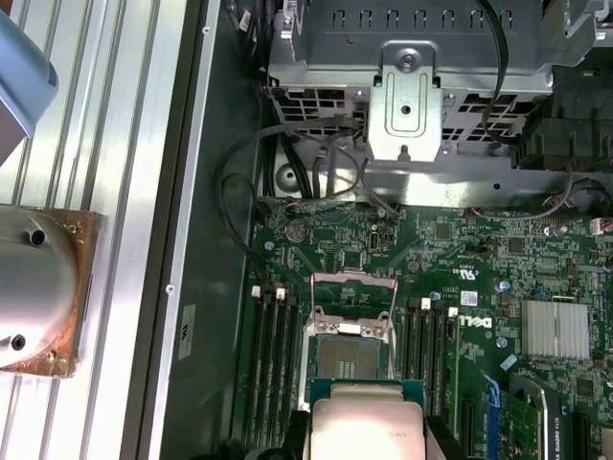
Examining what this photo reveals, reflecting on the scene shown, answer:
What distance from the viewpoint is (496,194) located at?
0.32m

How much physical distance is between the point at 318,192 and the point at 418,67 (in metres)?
0.12

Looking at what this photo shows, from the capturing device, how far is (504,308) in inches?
12.36

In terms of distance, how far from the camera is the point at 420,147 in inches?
9.48

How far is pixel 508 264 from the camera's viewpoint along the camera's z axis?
1.043 ft

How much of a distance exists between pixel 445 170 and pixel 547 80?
4.04 inches

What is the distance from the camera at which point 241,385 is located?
0.31 m

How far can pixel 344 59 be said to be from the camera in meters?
0.25

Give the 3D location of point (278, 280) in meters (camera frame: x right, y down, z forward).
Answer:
(-0.025, 0.037, 0.319)

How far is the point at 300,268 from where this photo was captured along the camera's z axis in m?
0.32

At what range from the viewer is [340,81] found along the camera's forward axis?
0.823 ft

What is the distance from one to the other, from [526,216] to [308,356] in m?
0.22

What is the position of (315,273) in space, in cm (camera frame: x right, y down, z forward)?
(0.6, 3.1, 30.9)

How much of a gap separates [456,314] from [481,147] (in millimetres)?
143

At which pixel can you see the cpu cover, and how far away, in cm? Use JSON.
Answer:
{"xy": [353, 286], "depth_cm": 31.6}
